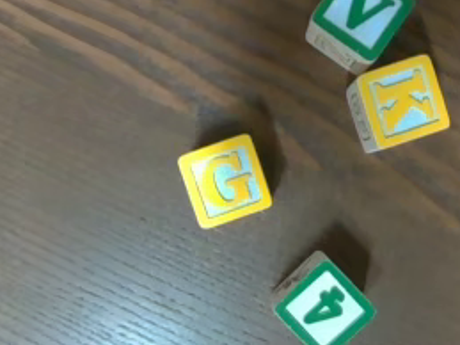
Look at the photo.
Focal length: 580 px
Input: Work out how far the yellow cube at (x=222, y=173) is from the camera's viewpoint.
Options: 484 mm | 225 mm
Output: 225 mm
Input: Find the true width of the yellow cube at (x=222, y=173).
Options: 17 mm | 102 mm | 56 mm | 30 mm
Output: 30 mm
